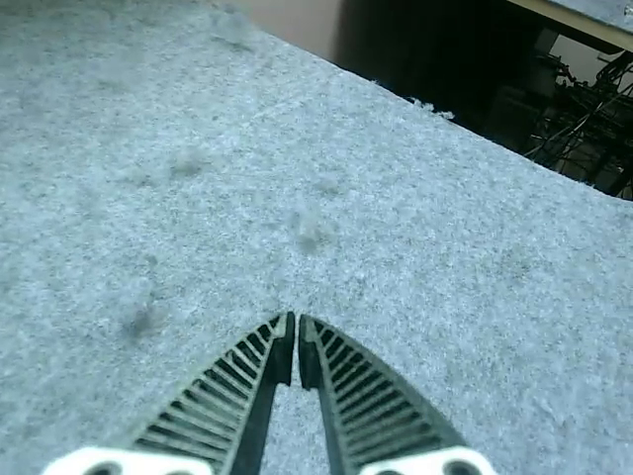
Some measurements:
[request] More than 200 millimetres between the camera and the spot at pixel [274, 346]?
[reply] No
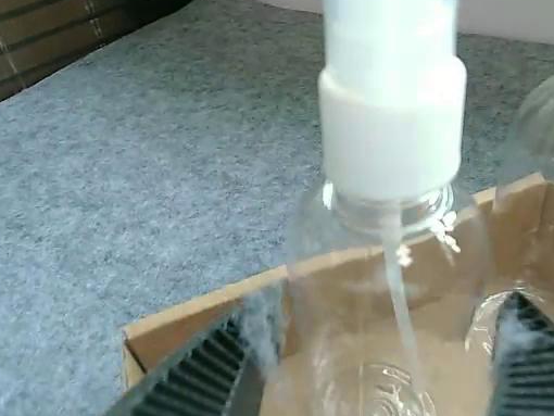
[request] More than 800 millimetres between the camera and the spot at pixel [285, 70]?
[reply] No
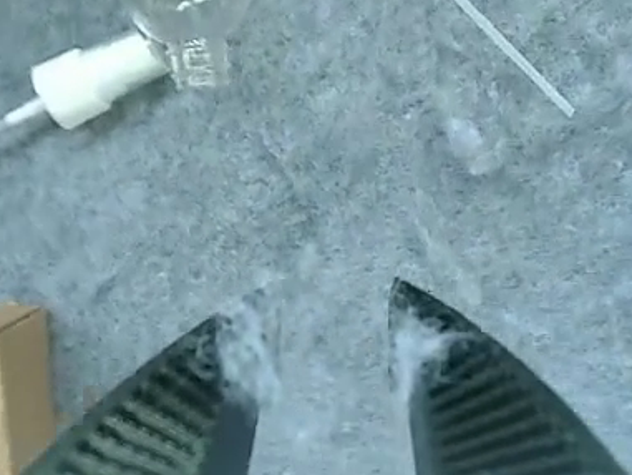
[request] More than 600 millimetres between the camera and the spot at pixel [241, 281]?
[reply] No
